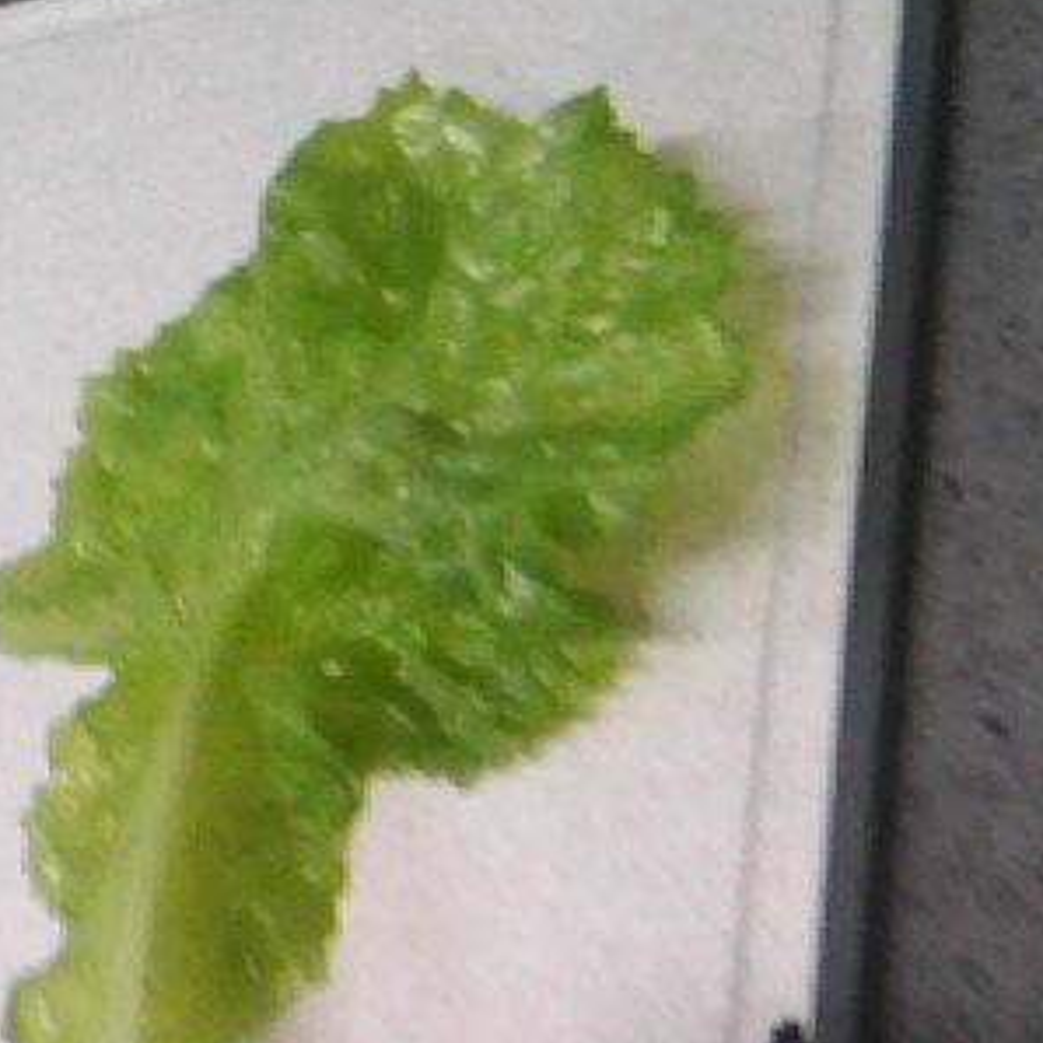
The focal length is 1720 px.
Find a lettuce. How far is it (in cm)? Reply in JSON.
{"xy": [348, 495], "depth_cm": 24.1}
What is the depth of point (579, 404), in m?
0.231
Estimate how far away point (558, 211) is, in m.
0.241
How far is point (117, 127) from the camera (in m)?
0.333
